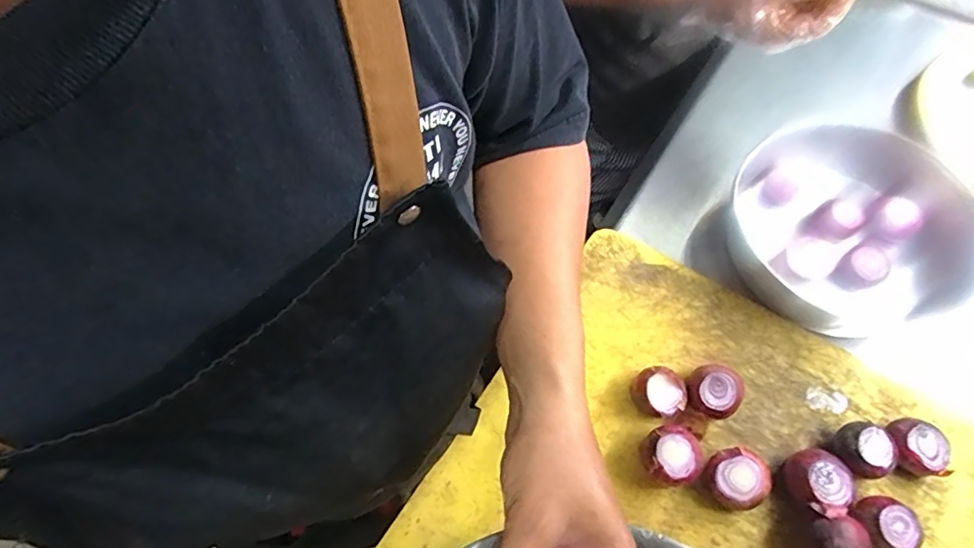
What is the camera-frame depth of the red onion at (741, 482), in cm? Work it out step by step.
Opposite edges: (703, 480), (772, 480)
Actual size across the view ≈ 5.6 cm
Size in the image = 772 - 703 = 69 px
Focal length ≈ 550 px
Depth = focal length · actual size / size in the image = 550 · 5.6 / 69 = 44.6 cm
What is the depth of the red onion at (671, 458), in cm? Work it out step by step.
Opposite edges: (641, 454), (702, 454)
Actual size across the view ≈ 5.1 cm
Size in the image = 702 - 641 = 61 px
Depth = focal length · actual size / size in the image = 550 · 5.1 / 61 = 46.0 cm
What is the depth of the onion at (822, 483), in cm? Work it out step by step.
Opposite edges: (781, 480), (854, 480)
Actual size across the view ≈ 5.9 cm
Size in the image = 854 - 781 = 73 px
Depth = focal length · actual size / size in the image = 550 · 5.9 / 73 = 44.5 cm
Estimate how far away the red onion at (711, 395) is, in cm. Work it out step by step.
Opposite edges: (687, 391), (744, 391)
Actual size across the view ≈ 4.9 cm
Size in the image = 744 - 687 = 57 px
Depth = focal length · actual size / size in the image = 550 · 4.9 / 57 = 47.3 cm
